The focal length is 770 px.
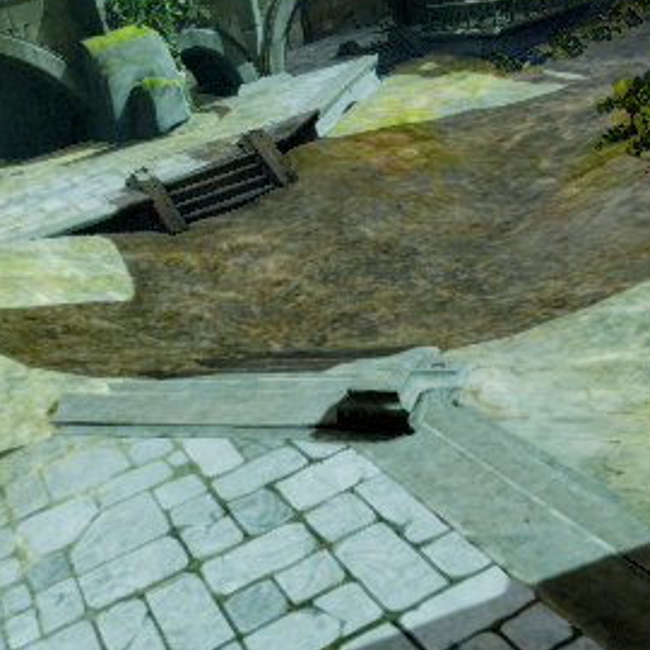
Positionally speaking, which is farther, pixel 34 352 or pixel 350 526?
pixel 34 352

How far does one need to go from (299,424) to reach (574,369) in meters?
3.48

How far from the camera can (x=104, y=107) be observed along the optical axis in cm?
2388

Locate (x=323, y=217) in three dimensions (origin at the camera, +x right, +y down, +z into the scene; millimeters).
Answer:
(-133, -2154, 16298)

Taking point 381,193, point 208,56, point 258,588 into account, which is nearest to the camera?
point 258,588

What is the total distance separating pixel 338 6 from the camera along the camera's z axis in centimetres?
3708

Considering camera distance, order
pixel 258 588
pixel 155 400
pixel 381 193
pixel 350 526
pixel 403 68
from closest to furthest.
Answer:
pixel 258 588 < pixel 350 526 < pixel 155 400 < pixel 381 193 < pixel 403 68

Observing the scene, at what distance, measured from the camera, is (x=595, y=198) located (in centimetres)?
1454

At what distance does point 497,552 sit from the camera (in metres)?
5.61

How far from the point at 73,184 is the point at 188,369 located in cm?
1204

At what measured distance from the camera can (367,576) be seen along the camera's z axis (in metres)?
5.59

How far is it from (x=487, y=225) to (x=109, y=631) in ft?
39.1

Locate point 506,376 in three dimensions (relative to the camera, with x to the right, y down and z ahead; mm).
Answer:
(1996, 627, 9094)

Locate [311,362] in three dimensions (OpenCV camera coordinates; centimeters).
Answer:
(-23, 51, 998)

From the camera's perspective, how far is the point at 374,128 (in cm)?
2244

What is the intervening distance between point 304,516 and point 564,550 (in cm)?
198

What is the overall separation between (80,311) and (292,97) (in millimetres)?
14297

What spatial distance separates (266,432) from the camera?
755 centimetres

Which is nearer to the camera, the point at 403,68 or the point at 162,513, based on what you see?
the point at 162,513

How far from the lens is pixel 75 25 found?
2433 centimetres

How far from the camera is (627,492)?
266 inches

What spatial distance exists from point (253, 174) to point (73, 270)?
19.5 ft

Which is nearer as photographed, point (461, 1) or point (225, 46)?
point (225, 46)
